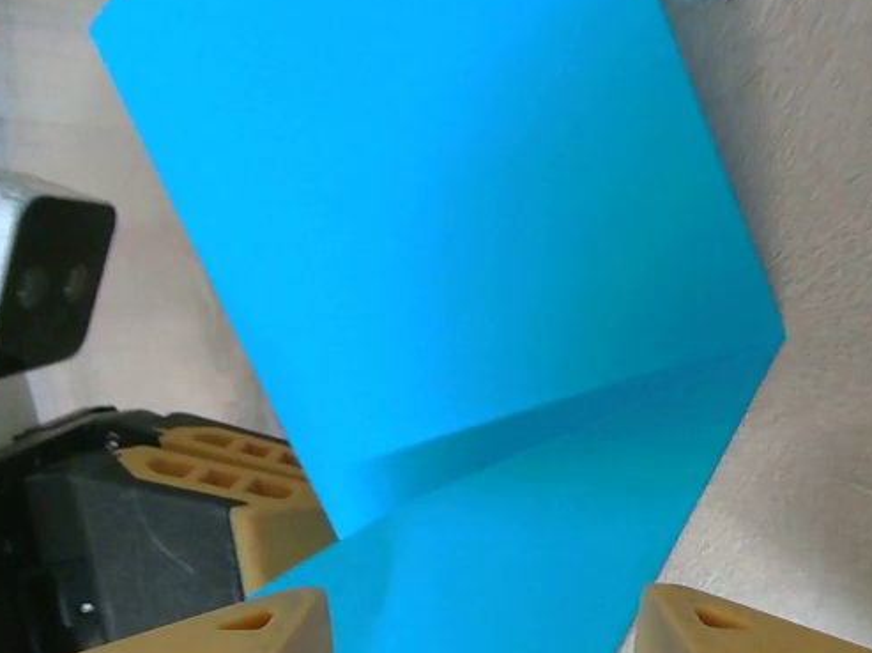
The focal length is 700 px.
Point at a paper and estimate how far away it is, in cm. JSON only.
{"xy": [436, 158], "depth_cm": 10.4}
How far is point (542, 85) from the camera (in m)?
0.099
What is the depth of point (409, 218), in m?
0.107
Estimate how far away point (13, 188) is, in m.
0.145
